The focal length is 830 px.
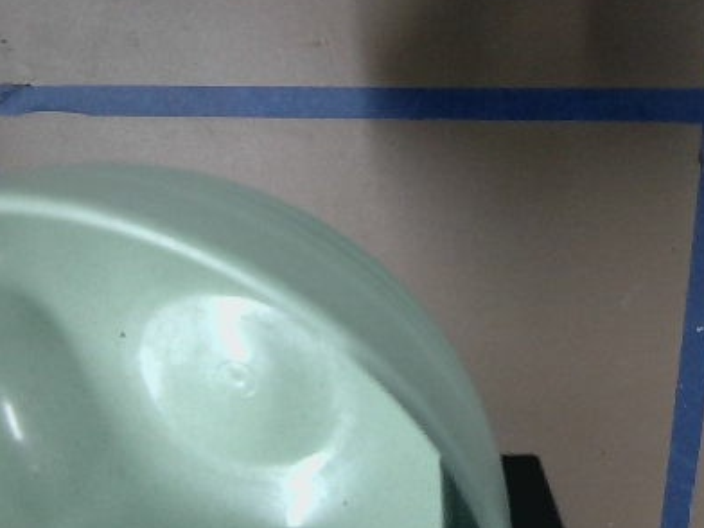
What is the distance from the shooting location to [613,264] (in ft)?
0.828

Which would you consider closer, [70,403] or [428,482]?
[428,482]

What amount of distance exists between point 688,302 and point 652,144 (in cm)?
5.5

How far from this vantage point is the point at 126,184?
0.141 metres

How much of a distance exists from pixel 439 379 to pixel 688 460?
0.616ft

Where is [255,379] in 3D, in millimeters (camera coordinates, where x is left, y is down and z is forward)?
(21, 25, 188)

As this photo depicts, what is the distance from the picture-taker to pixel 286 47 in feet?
0.797

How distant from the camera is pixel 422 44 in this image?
232 mm

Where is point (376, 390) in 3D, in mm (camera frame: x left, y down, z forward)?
(-5, 26, 176)

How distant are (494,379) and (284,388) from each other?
0.116 metres

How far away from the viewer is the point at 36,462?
0.612 ft

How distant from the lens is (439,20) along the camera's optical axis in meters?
0.228

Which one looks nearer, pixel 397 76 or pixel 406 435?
pixel 406 435

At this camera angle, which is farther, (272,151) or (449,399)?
(272,151)

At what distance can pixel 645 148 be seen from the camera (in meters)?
0.232

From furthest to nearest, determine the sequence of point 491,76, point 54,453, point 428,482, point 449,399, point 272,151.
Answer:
point 272,151 > point 491,76 > point 54,453 > point 428,482 > point 449,399

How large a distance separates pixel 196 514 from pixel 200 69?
0.423 ft

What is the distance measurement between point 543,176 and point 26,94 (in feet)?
0.541

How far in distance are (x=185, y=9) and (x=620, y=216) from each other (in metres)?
0.142

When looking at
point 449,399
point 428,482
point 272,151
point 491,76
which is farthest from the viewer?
point 272,151

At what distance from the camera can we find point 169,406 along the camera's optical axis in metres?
0.194

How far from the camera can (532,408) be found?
0.286 metres

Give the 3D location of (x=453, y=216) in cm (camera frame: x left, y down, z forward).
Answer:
(-3.1, -1.5, 25.6)
